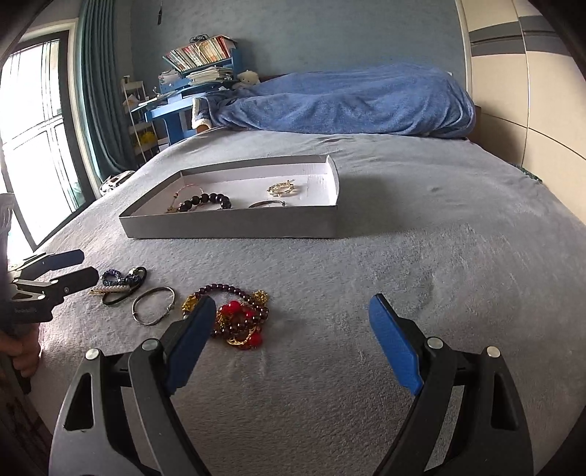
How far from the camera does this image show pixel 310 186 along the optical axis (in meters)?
0.34

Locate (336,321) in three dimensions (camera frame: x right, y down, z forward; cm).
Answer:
(3.2, 5.7, 14.8)

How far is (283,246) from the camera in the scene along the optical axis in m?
0.23

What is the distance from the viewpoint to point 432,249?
19.7 cm

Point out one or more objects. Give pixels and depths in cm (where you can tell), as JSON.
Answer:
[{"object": "grey blanket", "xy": [403, 256], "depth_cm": 19.5}, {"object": "silver bangle", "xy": [153, 306]}, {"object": "grey cardboard tray", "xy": [234, 227], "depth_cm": 23.5}]

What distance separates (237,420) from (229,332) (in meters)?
0.06

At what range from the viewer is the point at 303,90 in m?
1.01

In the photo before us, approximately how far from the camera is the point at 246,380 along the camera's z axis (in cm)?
11.6

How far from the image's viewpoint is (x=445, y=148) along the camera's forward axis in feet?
1.92

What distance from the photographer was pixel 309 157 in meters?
0.37

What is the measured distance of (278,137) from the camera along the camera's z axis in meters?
0.76

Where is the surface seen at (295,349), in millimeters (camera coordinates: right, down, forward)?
(3, 70, 133)

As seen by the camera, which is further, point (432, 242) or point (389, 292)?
point (432, 242)

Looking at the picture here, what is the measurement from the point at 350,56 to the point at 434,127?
1.10 metres

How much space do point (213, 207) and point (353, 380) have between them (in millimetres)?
288

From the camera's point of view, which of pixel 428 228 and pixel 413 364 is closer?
pixel 413 364

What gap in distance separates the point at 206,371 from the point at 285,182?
0.943ft
